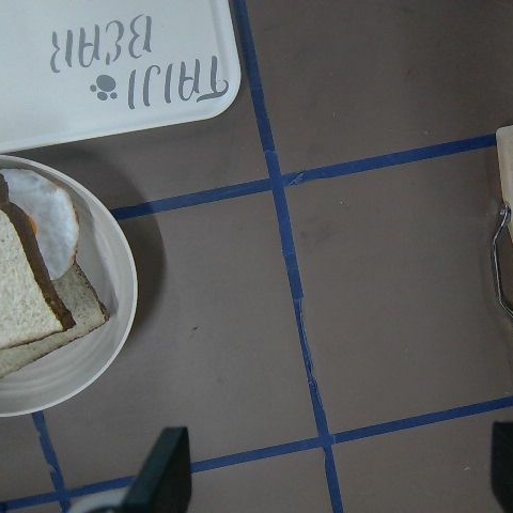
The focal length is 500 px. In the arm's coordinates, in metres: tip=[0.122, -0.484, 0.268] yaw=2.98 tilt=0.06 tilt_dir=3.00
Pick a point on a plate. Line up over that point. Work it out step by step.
Plate: pixel (47, 382)
Going straight down, the gripper lands at: (297, 289)
Offset right in the picture: about -0.210 m
Offset up in the picture: about -0.068 m
Picture right, in the arm's axes = (cos(yaw), sin(yaw)) = (cos(2.98), sin(2.98)) = (-0.987, 0.161)
Picture up, in the arm's axes = (-sin(yaw), cos(yaw)) = (-0.161, -0.987)
Move = offset right * picture right + offset up * picture up = -0.210 * (-0.987, 0.161) + (-0.068) * (-0.161, -0.987) = (0.218, 0.033) m
Goal = tip + move = (0.122, -0.484) + (0.218, 0.033) = (0.340, -0.451) m
Distance to move = sqrt(0.218^2 + 0.033^2) = 0.220 m
Lined up before moving (within 0.02 m)? 0.220 >= 0.02, so no
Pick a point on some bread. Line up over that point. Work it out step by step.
Bread: pixel (10, 305)
Going straight down, the gripper lands at: (297, 289)
Offset right in the picture: about -0.210 m
Offset up in the picture: about 0.007 m (measured parallel to the ground, though from here the point appears below the landing spot)
Picture right, in the arm's axes = (cos(yaw), sin(yaw)) = (cos(2.98), sin(2.98)) = (-0.987, 0.161)
Picture up, in the arm's axes = (-sin(yaw), cos(yaw)) = (-0.161, -0.987)
Move = offset right * picture right + offset up * picture up = -0.210 * (-0.987, 0.161) + 0.007 * (-0.161, -0.987) = (0.206, -0.041) m
Goal = tip + move = (0.122, -0.484) + (0.206, -0.041) = (0.328, -0.525) m
Distance to move = sqrt(0.206^2 + (-0.041)^2) = 0.210 m
Lined up before moving (within 0.02 m)? 0.210 >= 0.02, so no
